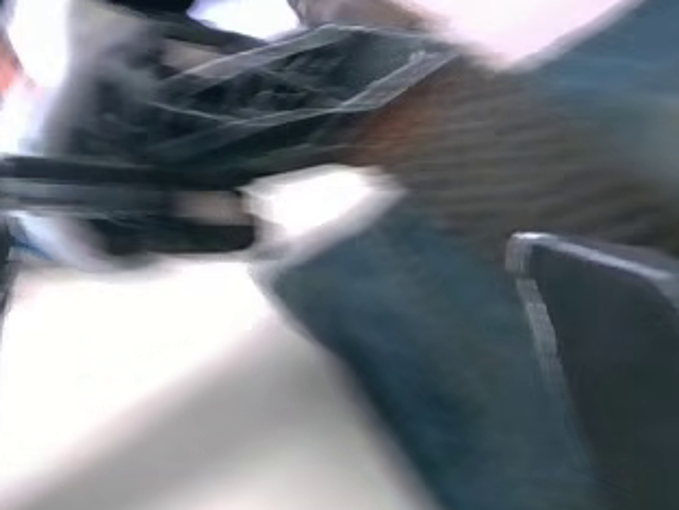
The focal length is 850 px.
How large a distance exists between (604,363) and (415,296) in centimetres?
27.7

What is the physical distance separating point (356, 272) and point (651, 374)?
0.324m

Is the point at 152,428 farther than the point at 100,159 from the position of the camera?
Yes

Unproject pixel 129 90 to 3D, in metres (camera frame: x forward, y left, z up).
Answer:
(0.191, 0.049, 0.038)

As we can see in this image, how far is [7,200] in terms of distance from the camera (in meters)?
0.194

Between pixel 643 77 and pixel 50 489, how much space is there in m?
0.347

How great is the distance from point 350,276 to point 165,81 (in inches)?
9.19

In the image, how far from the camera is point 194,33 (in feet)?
0.659

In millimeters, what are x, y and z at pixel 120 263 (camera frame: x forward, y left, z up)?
(218, 57, -3)

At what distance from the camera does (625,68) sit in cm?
45.0

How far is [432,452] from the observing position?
0.307 meters

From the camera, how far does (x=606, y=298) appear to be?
3.76 inches

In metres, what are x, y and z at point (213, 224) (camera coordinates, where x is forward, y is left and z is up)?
(0.197, 0.029, 0.007)

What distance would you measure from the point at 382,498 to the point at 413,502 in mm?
12

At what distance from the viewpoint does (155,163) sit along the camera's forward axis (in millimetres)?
186

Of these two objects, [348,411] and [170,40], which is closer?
[170,40]

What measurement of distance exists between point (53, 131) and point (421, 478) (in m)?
0.176

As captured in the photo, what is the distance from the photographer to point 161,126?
18.1 centimetres

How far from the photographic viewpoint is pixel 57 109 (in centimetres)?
20.4

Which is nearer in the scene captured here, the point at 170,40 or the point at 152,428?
the point at 170,40

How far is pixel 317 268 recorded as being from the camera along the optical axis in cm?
43.2
